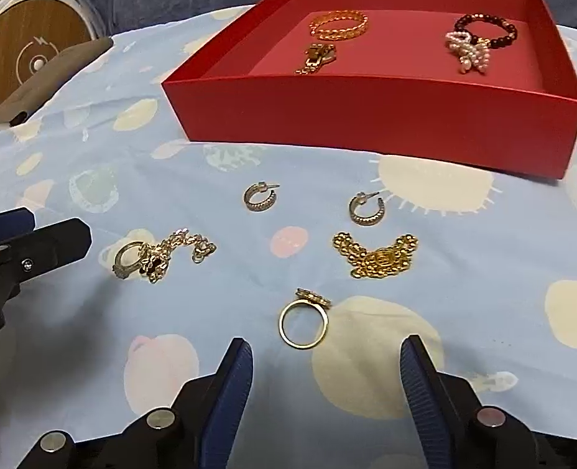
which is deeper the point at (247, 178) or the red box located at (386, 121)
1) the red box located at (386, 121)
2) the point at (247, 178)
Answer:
2
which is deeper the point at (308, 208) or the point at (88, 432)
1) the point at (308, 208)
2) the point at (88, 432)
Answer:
1
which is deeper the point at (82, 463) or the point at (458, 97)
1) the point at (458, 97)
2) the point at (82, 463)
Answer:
1
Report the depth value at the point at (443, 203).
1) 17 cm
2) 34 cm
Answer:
1
